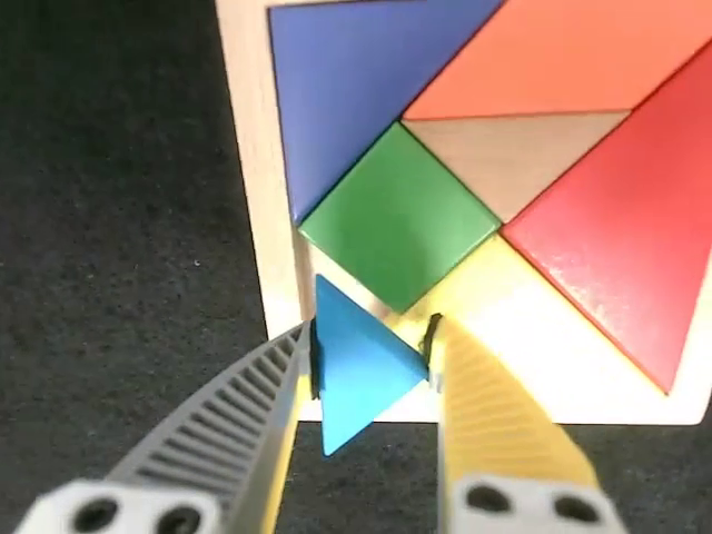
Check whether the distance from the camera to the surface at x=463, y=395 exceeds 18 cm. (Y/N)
N.
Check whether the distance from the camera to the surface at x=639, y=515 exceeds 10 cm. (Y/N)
Y.
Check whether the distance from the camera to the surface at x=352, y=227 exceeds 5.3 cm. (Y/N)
Y.
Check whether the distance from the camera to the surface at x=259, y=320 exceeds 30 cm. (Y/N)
N.
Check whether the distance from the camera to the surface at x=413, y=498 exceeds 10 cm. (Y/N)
Y.
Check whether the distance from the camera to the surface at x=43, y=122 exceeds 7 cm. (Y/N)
Y.
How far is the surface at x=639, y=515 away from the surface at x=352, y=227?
14.0 cm.
